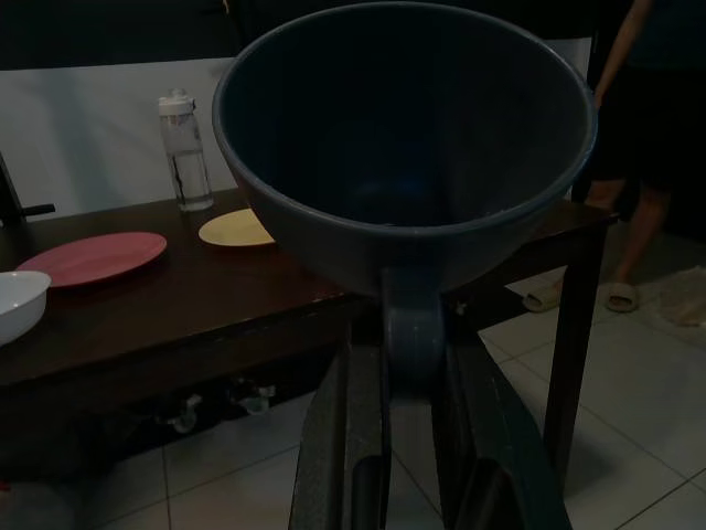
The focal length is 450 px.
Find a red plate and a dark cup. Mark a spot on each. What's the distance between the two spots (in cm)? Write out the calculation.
Red plate: pixel (89, 260), depth ~ 69.4 cm
Dark cup: pixel (400, 138), depth ~ 16.5 cm
Offset across the image ~ 43.9 cm
Depth offset = 69.4 - 16.5 = 52.9 cm
Total distance = sqrt(offset across the image**2 + depth offset**2) = sqrt(43.9**2 + 52.9**2) = 68.7 cm
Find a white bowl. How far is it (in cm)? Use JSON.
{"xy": [23, 289], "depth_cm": 52.5}
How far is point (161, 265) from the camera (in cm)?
65.0
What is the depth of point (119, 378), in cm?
45.5
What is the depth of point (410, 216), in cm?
17.2
